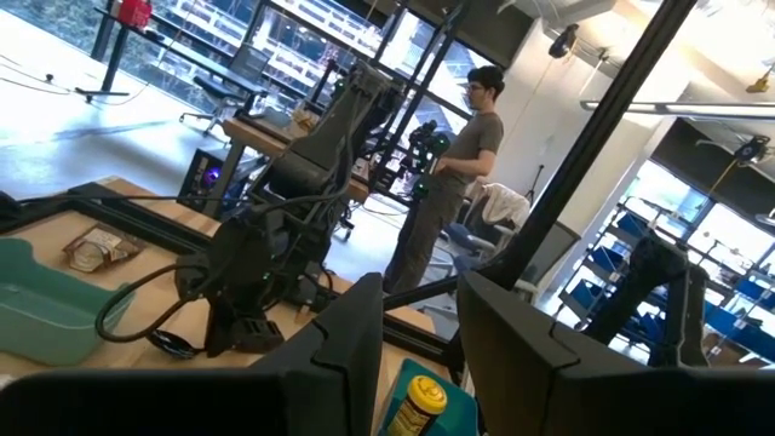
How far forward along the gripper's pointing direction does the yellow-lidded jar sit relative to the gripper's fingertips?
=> approx. 0.259m
